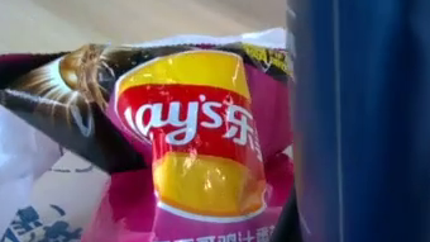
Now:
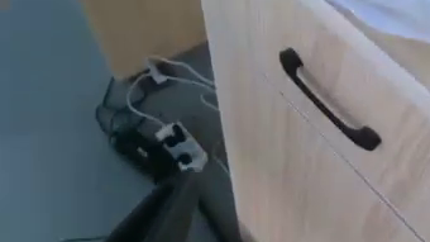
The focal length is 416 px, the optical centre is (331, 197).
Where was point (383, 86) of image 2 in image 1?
out of view
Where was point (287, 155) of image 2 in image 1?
out of view
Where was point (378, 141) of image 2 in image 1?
out of view
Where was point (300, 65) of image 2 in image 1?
out of view
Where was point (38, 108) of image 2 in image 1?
out of view
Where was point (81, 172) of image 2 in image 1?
out of view
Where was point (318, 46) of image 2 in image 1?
out of view
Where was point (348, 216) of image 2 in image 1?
out of view
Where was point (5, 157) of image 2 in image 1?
out of view
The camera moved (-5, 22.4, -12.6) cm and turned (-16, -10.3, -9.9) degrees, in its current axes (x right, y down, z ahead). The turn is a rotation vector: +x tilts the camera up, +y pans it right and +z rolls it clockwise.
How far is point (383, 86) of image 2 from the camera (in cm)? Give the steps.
In image 1: out of view, so can't triangulate
Estimated depth ≈ 30.0 cm
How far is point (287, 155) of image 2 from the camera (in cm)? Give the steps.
In image 1: out of view, so can't triangulate
Estimated depth ≈ 51.8 cm
